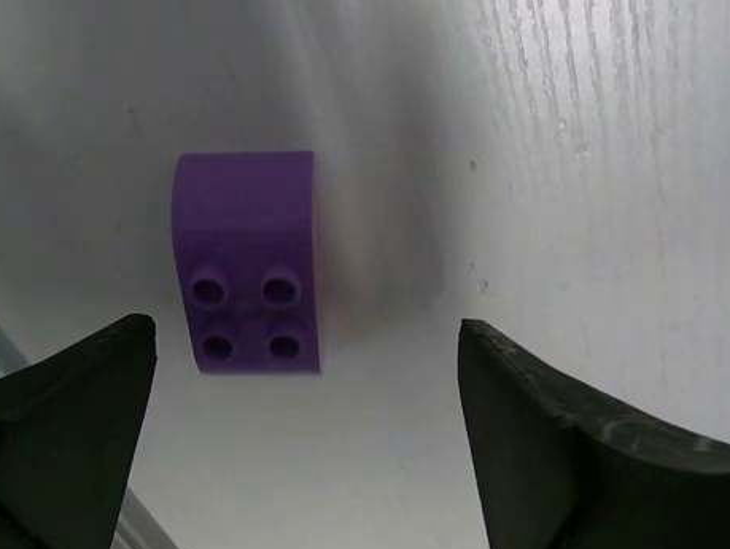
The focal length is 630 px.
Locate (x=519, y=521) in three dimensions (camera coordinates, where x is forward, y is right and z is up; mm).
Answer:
(102, 25, -39)

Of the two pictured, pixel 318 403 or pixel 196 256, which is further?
pixel 318 403

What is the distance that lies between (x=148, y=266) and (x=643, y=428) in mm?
122

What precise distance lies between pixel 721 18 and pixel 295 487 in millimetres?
176

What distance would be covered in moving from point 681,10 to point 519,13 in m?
0.033

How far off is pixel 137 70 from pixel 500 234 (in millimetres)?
93

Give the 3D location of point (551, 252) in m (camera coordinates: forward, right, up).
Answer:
(0.160, 0.046, 0.006)

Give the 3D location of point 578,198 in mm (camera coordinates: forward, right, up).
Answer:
(151, 51, 18)

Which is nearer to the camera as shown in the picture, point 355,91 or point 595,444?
point 595,444

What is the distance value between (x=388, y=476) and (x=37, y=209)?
0.440 ft

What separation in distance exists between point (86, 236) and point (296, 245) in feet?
0.193

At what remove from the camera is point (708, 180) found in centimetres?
15.0

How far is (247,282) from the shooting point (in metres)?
0.141

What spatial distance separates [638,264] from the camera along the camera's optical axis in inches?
6.39

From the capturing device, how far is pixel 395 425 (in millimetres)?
194

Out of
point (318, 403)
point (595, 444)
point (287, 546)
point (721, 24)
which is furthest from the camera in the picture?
point (287, 546)

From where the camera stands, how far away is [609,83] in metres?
0.136

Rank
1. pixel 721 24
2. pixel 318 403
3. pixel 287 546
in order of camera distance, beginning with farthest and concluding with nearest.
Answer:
pixel 287 546
pixel 318 403
pixel 721 24

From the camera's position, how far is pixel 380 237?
0.156 m

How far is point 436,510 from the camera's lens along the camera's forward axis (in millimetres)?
217

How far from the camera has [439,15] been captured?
0.127 meters

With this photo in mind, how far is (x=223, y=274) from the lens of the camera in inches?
5.44

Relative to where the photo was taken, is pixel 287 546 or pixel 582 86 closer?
pixel 582 86
